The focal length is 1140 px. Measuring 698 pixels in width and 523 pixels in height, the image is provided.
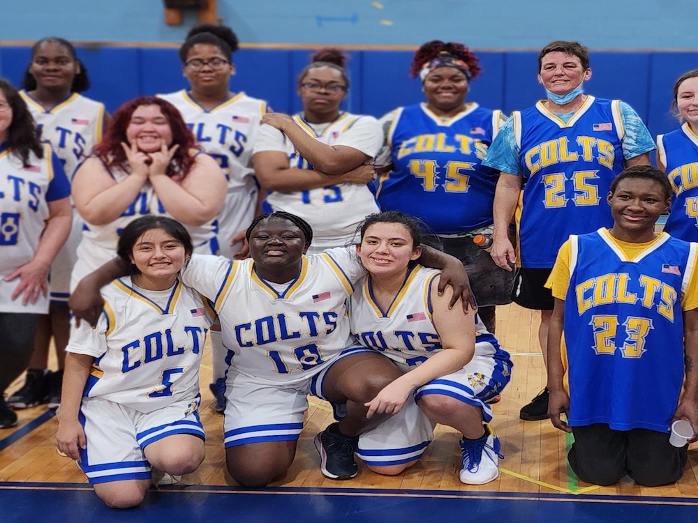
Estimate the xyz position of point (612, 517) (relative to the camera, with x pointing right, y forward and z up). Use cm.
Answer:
(74, 322, -72)

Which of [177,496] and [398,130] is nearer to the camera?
[177,496]

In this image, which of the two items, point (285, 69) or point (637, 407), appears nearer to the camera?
point (637, 407)

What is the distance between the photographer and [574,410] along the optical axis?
3510 millimetres

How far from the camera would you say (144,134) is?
3.79 metres

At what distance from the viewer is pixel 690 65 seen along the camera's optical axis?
10527 mm

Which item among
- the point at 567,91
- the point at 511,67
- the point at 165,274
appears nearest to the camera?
the point at 165,274

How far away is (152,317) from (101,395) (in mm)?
286

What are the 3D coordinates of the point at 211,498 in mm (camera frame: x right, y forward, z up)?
(-410, 3376, -705)

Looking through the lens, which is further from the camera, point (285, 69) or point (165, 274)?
point (285, 69)

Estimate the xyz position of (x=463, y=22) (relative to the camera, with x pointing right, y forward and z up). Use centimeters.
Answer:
(110, 1098, 229)

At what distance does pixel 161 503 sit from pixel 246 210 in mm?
1304

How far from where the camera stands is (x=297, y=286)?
136 inches

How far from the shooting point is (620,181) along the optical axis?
3.44 m

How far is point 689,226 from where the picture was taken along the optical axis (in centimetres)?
384

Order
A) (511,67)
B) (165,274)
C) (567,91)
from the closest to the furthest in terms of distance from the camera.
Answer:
(165,274)
(567,91)
(511,67)

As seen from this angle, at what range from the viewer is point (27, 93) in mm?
4720

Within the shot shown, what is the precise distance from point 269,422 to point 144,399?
39 cm

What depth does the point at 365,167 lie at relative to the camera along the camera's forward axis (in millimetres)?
3980

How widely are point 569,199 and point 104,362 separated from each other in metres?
1.64

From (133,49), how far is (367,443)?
306 inches

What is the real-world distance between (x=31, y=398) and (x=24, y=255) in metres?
0.81

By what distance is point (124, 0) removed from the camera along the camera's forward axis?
36.2 ft
